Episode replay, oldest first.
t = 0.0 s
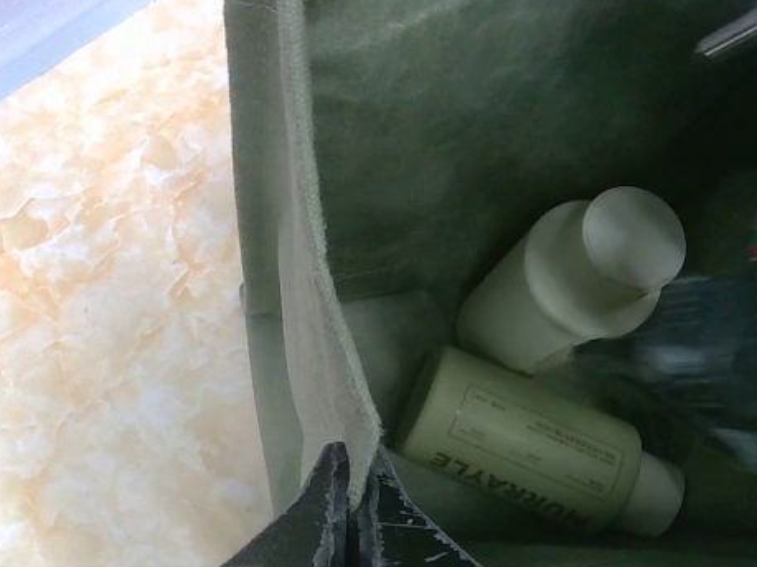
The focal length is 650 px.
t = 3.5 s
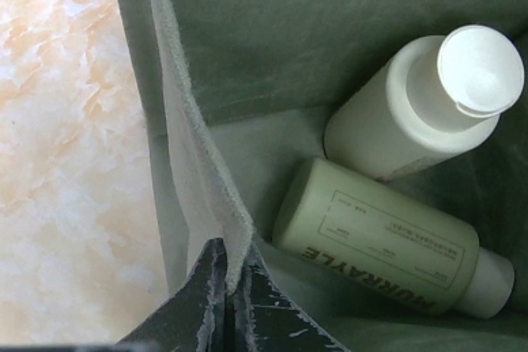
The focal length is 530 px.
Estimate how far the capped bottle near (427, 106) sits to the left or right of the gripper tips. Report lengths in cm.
9.9 cm to the right
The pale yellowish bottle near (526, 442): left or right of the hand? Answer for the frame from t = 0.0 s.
right
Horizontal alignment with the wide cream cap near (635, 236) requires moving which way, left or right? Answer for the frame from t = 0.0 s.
right
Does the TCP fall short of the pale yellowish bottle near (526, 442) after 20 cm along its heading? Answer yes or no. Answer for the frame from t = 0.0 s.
no
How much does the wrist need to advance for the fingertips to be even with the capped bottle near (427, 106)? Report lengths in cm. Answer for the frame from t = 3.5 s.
approximately 12.7 cm
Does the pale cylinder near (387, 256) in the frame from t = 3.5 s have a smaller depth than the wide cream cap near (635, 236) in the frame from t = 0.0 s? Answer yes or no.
no
